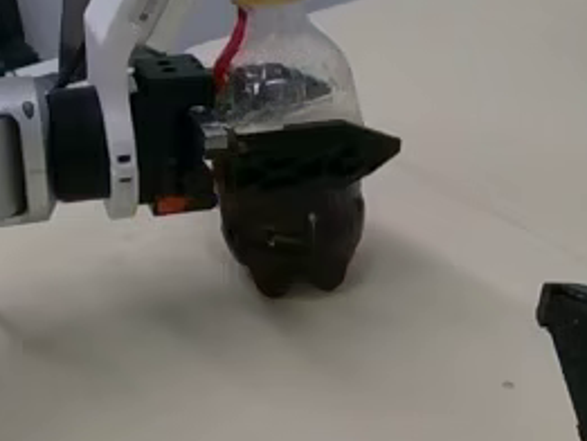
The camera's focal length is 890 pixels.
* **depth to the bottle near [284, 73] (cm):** 38.0
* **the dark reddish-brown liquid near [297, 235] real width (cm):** 6.1
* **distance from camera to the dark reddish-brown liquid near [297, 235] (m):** 0.396
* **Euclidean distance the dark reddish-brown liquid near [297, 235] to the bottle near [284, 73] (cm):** 7.2
